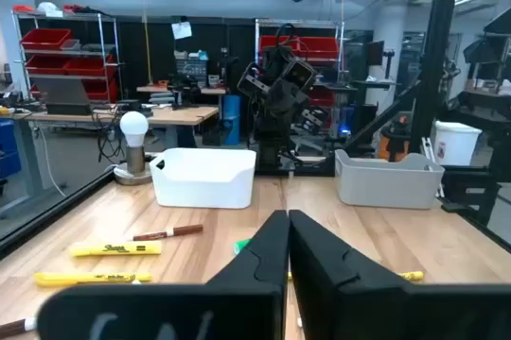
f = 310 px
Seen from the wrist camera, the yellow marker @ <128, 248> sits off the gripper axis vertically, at 0.192 metres down.
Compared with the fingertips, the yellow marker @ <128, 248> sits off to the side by 0.199 metres to the left.
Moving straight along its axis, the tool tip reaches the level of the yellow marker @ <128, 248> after 0.270 metres.
